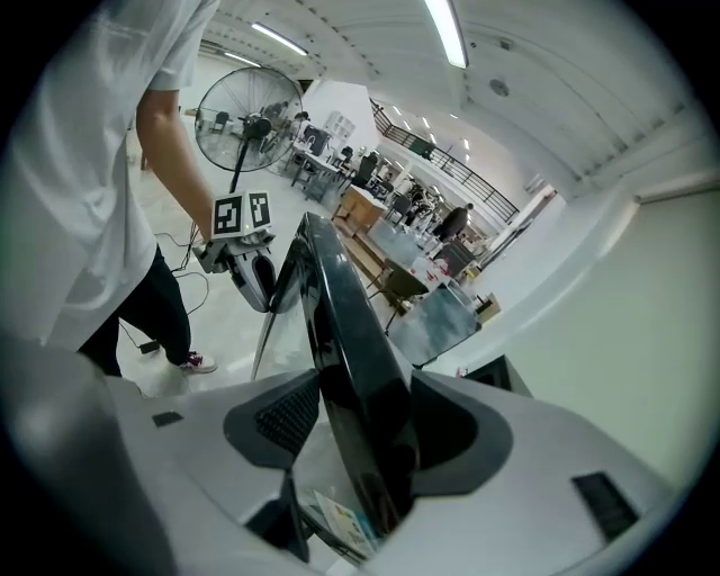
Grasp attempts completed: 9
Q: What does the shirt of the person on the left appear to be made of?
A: Light-coloured fabric
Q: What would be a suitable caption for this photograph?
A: Gripper holding a glossy black object in a workshop
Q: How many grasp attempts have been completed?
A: 9 grasp attempts
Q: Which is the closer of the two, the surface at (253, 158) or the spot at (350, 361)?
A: The spot at (350, 361)
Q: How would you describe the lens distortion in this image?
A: The image shows strong fisheye distortion, with curved lines and dark corners.
